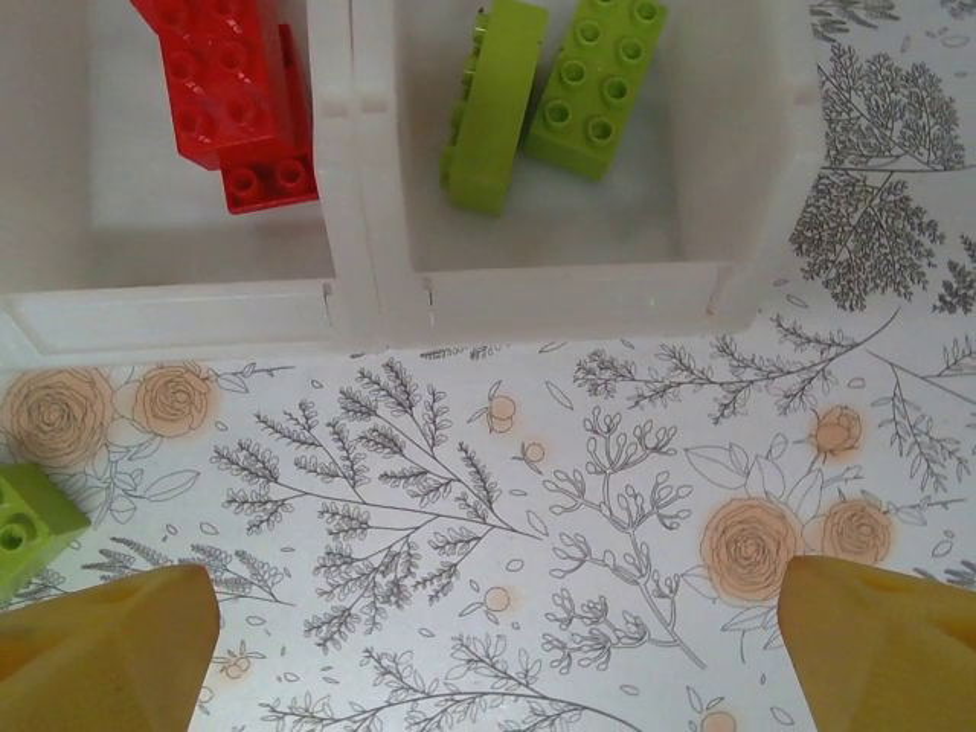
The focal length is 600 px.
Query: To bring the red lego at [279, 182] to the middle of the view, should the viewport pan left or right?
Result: left
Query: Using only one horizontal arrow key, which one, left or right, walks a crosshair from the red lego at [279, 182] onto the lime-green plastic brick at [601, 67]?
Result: right
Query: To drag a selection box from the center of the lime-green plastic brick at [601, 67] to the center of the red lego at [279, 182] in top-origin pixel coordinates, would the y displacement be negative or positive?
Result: positive
